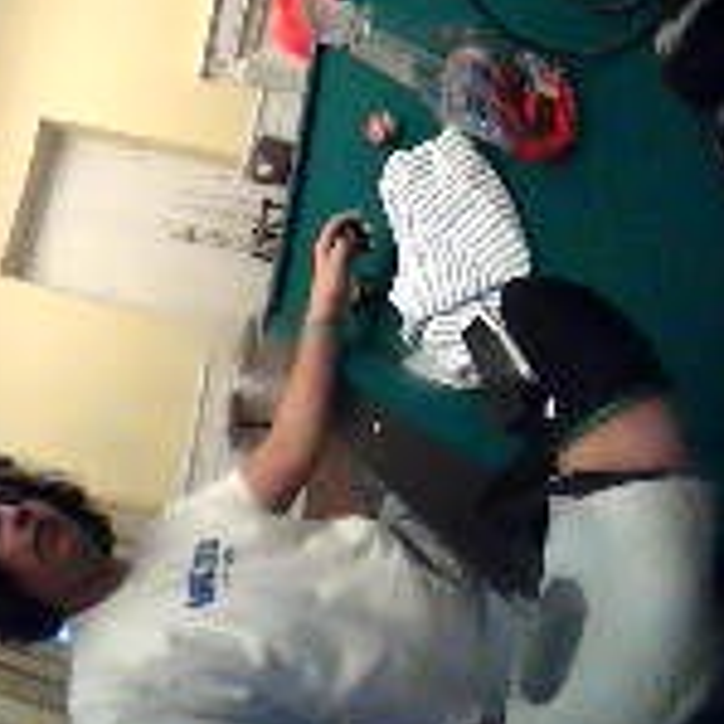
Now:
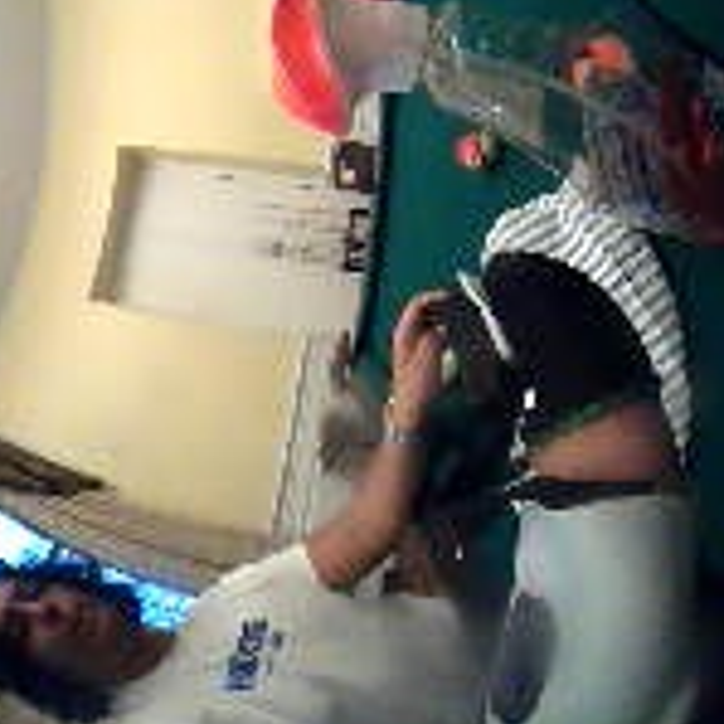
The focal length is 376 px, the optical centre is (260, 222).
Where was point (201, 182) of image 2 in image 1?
[120, 162]
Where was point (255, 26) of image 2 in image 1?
[192, 14]
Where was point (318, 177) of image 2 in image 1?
[235, 168]
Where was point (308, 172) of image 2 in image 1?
[226, 162]
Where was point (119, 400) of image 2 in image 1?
[26, 378]
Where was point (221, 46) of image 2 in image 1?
[156, 30]
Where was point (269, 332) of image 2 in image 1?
[179, 314]
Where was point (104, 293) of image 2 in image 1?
[14, 268]
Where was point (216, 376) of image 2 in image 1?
[125, 355]
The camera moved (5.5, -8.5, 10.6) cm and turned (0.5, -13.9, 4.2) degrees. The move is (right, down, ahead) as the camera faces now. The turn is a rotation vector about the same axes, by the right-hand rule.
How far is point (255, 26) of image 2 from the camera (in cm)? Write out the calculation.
Same point in image 1: (192, 14)
Lens distortion: too large to triangulate
Depth by eye ≈ 273.2 cm
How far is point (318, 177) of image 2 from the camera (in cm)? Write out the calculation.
Same point in image 1: (235, 168)
Lens distortion: small
Corrected for the turn = (235, 168) rotated by (-0.5, 13.9, -4.2) degrees = (323, 169)
Disparity in y = 169 − 177 = -8 px, too small to triangulate
Depth by eye ≈ 325.0 cm
